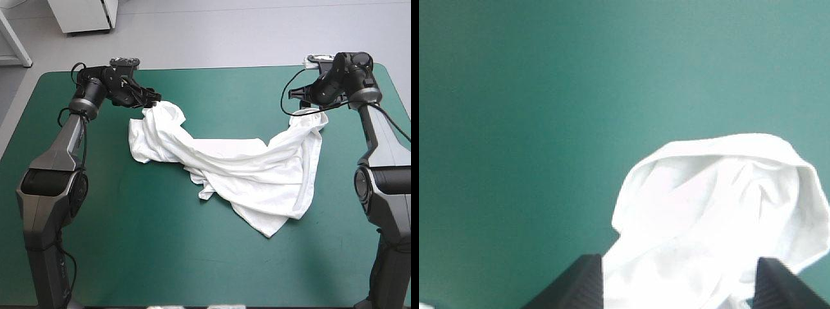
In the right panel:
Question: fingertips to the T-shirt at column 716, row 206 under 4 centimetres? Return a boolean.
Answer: false

